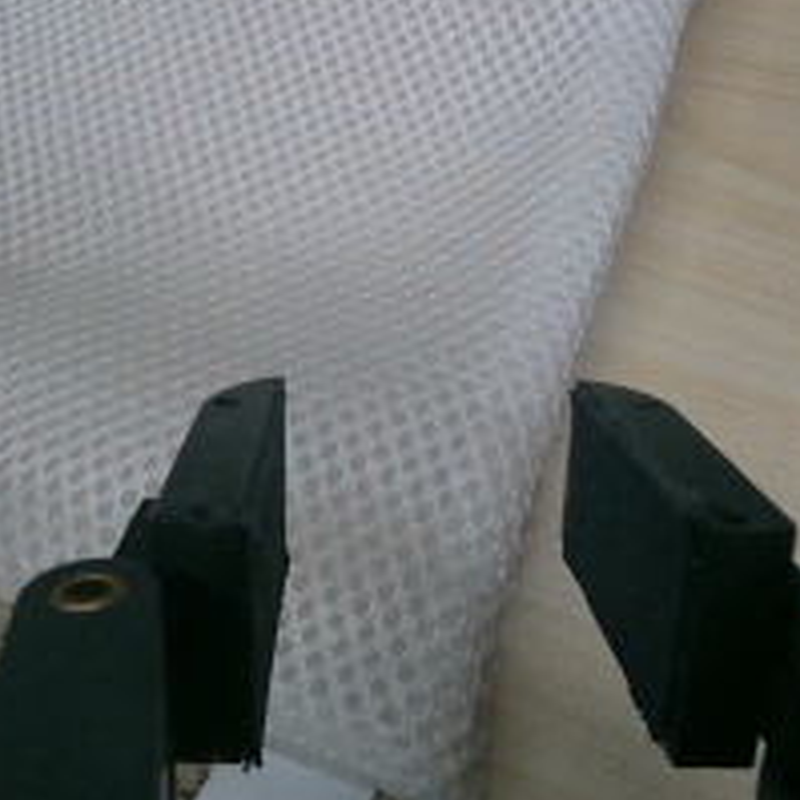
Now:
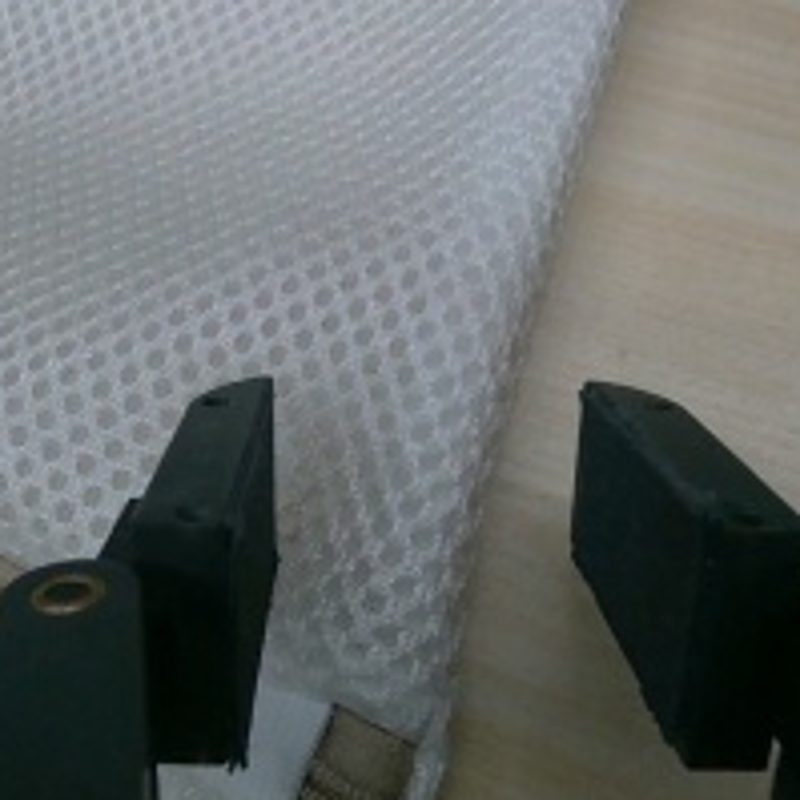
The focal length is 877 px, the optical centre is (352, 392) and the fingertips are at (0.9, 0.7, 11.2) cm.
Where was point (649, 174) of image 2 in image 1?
[649, 337]
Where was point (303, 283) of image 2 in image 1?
[358, 415]
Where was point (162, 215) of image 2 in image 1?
[233, 351]
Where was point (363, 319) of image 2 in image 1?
[407, 454]
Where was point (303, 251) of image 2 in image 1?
[358, 387]
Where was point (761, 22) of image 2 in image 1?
[748, 213]
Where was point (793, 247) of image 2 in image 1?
[774, 408]
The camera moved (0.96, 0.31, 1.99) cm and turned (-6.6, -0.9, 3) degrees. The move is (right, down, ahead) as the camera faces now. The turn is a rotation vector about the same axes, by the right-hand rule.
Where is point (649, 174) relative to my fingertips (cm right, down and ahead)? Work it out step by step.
Same point in image 1: (649, 337)
Lens distortion: small
With the camera's turn undone = (649, 337) rotated by (6.6, 0.9, -3) degrees = (663, 218)
Parallax in y = 218 − 174 = 44 px
Pixels from centre = 218 − 392 = -174 px
Depth = (focal length × move down − pixels from centre × move ahead) ÷ parallax = (877 × 0.31 − (-174) × 1.99) ÷ 44 = (271.87 − (-346.26)) ÷ 44 = 618.13 ÷ 44 = 14.0 cm
Right of the camera = (x − centre x) × depth ÷ focal length = (649 − 352) × 14.0 ÷ 877 = 4.7 cm
Down from the camera = (y − centre y) × depth ÷ focal length = (174 − 392) × 14.0 ÷ 877 = -3.5 cm
Offset = (right, down, depth) − fingertips = (4.7, -3.5, 14.0) − (0.9, 0.7, 11.2) = (3.8, -4.2, 2.8) cm
If I closed now, would that point be between the fingertips? no
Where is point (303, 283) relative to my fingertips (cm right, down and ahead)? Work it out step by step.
Same point in image 1: (358, 415)
Lens distortion: small
With the camera's turn undone = (358, 415) rotated by (6.6, 0.9, -3) degrees = (370, 313)
Parallax in x = 370 − 303 = 67 px
Pixels from centre = 370 − 352 = 18 px
Depth = (focal length × move right − pixels from centre × move ahead) ÷ parallax = (877 × 0.96 − 18 × 1.99) ÷ 67 = (841.92 − 35.82) ÷ 67 = 806.1 ÷ 67 = 12.0 cm
Right of the camera = (x − centre x) × depth ÷ focal length = (303 − 352) × 12.0 ÷ 877 = -0.7 cm
Down from the camera = (y − centre y) × depth ÷ focal length = (283 − 392) × 12.0 ÷ 877 = -1.5 cm
Offset = (right, down, depth) − fingertips = (-0.7, -1.5, 12.0) − (0.9, 0.7, 11.2) = (-1.6, -2.2, 0.8) cm
If I closed now, would that point be between the fingertips? no
